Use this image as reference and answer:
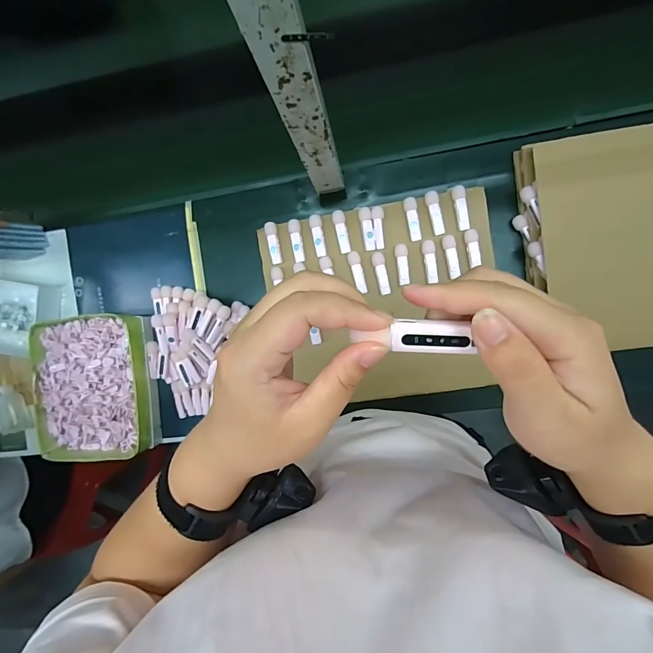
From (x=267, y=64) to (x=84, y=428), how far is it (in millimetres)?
618

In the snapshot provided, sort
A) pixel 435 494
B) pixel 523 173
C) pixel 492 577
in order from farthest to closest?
1. pixel 523 173
2. pixel 435 494
3. pixel 492 577

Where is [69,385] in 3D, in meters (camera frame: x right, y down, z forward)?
(-0.416, 0.096, 0.596)

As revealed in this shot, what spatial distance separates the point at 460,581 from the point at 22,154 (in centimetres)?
86.3

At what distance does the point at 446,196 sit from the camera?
54.5 cm

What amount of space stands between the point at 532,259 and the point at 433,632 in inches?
19.71

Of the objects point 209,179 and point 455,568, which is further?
point 209,179

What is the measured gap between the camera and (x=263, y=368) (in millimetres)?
165

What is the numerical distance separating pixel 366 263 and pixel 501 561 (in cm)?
42.8

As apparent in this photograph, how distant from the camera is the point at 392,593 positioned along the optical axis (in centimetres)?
19.2

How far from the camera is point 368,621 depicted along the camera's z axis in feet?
0.592

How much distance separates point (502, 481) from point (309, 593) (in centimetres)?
14.6

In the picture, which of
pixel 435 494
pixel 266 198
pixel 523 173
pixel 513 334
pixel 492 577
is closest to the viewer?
pixel 513 334

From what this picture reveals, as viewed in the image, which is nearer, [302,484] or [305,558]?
[305,558]

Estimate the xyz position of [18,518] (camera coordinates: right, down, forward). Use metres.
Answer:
(-0.686, 0.427, 0.819)

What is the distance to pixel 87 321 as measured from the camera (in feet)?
2.011

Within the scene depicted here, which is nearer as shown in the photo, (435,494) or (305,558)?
(305,558)

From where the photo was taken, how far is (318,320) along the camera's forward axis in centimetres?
16.5

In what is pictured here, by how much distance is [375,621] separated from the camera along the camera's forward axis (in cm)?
18.0

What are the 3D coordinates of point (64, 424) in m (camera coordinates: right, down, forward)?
(-0.440, 0.166, 0.619)

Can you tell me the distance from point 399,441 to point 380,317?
0.198m

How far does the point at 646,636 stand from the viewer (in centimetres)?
17.8

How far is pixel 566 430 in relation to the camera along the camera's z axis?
0.160m
